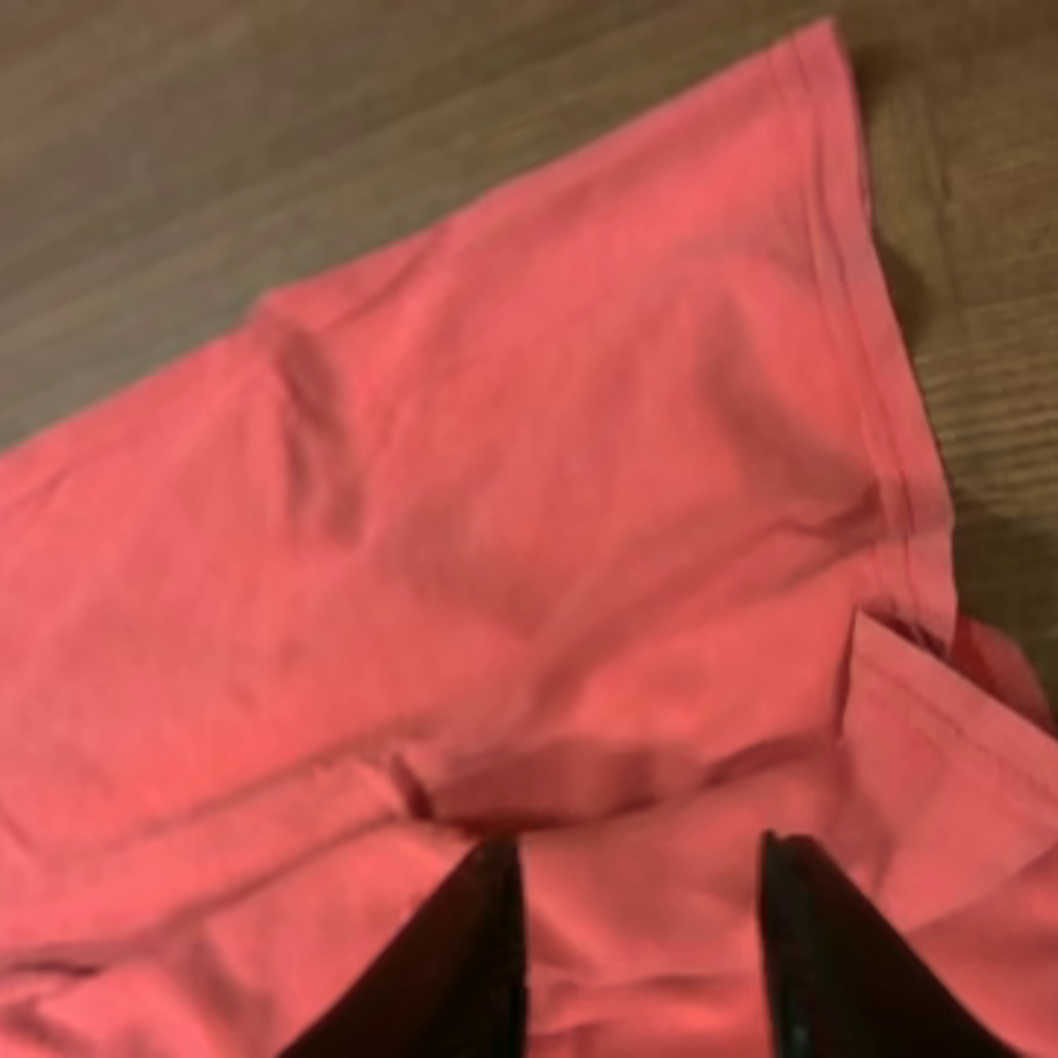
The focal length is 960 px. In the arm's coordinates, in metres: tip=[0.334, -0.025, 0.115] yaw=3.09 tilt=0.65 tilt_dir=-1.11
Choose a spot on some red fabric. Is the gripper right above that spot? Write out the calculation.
Red fabric: at (468, 568)
Going straight down, the gripper lands at: (861, 753)
Gap right in the picture ≈ -0.105 m
Gap up in the picture ≈ 0.044 m
Picture right, in the arm's axes = (cos(yaw), sin(yaw)) = (cos(3.09), sin(3.09)) = (-0.999, 0.052)
Picture up, in the arm's axes = (-sin(yaw), cos(yaw)) = (-0.052, -0.999)
Move = gap right × picture right + gap up × picture up = -0.105 × (-0.999, 0.052) + 0.044 × (-0.052, -0.999) = (0.103, -0.049) m
New position = tip + move = (0.334, -0.025) + (0.103, -0.049) = (0.437, -0.074) m
Length of the move = √(0.103² + (-0.049)²) = 0.114 m
Lined up (within 0.02 m)? 0.114 ≥ 0.02, so no
